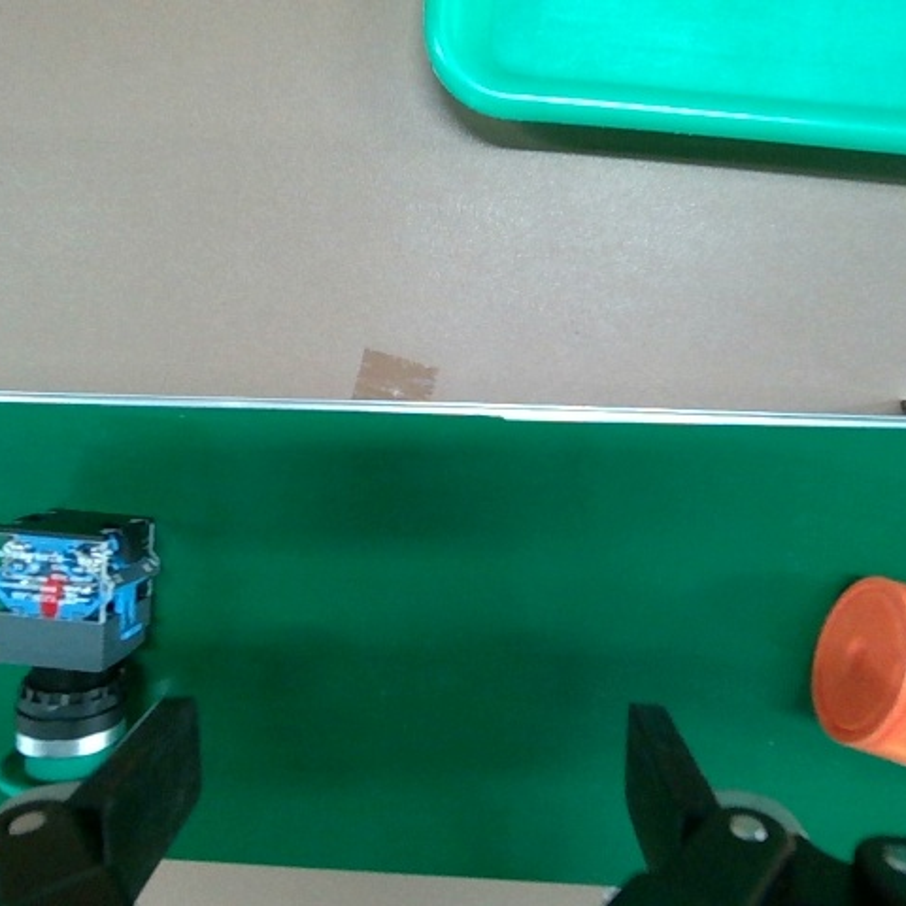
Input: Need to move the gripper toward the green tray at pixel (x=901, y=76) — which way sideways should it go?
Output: Right
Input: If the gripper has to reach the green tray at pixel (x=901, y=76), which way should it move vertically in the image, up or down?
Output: Up
